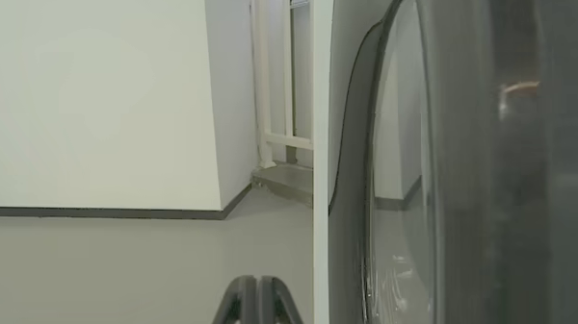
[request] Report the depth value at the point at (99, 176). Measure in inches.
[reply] about 64.9 inches
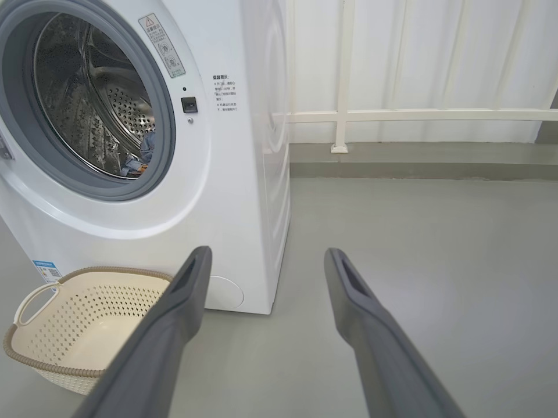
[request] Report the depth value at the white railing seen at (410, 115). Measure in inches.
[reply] about 42.5 inches
